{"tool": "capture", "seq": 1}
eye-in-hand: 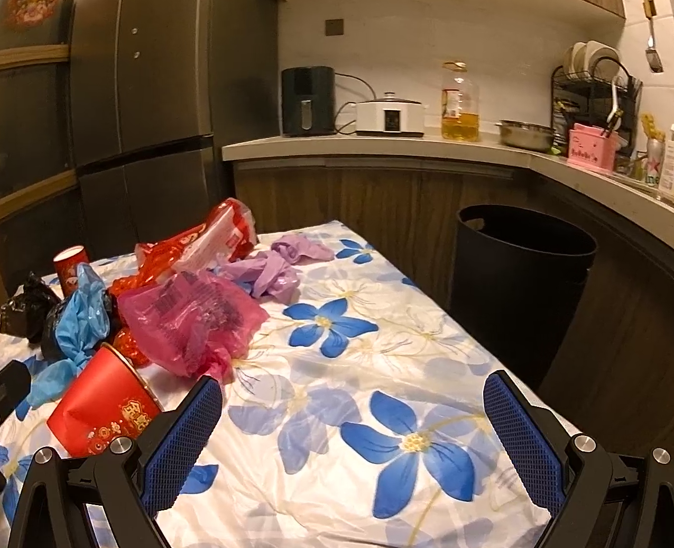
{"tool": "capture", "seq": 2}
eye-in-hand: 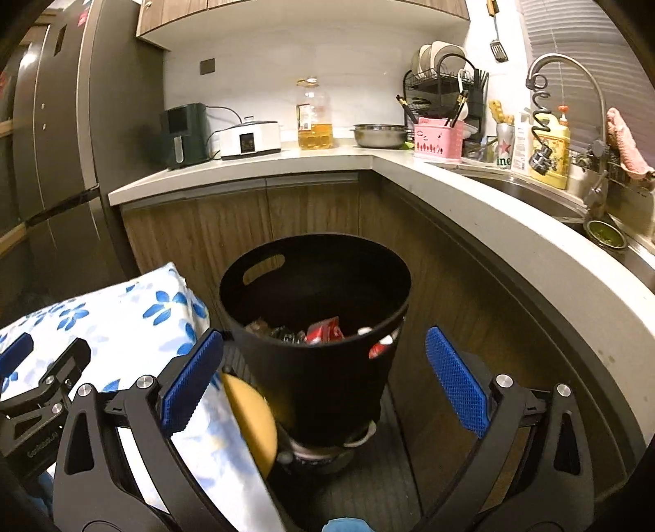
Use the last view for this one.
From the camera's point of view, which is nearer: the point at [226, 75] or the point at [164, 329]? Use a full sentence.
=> Weighing the point at [226, 75] against the point at [164, 329] for camera distance, the nearer is the point at [164, 329].
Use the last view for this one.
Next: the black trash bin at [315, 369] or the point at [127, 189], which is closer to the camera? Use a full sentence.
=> When the black trash bin at [315, 369] and the point at [127, 189] are compared by distance to the camera, the closer is the black trash bin at [315, 369].
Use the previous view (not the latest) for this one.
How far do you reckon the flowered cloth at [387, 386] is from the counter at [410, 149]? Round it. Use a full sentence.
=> The flowered cloth at [387, 386] and the counter at [410, 149] sit about 31 inches from each other.
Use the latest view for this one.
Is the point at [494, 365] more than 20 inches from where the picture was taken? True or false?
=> false
